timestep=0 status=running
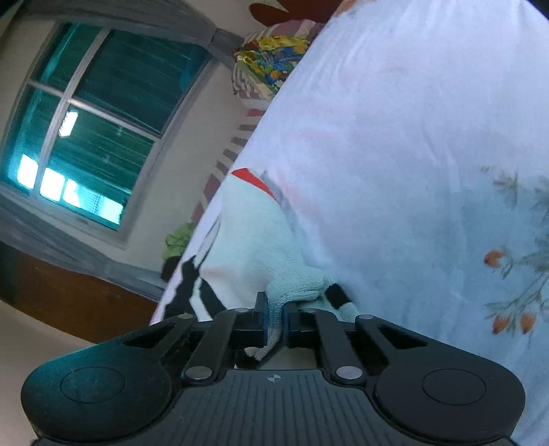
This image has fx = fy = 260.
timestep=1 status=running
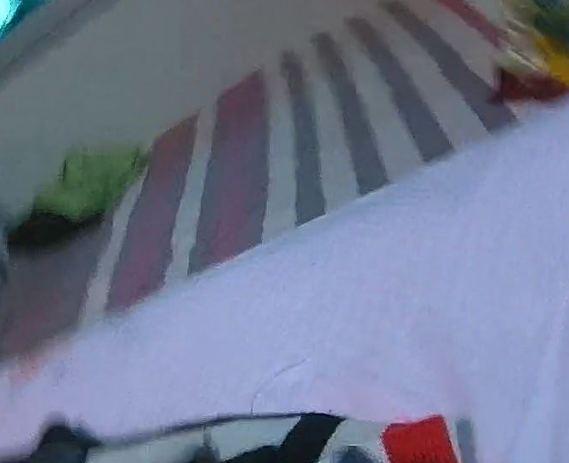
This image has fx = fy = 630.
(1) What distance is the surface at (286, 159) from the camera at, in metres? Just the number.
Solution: 1.166
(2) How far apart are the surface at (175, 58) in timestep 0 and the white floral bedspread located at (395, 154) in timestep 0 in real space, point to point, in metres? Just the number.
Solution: 1.948
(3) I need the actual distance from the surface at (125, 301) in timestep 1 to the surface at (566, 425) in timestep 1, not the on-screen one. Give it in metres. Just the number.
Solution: 0.985
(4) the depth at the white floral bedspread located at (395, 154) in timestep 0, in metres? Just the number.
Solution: 0.162
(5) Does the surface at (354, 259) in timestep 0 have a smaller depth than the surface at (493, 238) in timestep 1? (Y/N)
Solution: Y
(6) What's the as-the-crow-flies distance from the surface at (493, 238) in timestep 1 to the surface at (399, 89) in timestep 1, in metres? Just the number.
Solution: 0.918
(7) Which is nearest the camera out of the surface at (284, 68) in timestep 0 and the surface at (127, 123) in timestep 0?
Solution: surface at (284, 68) in timestep 0
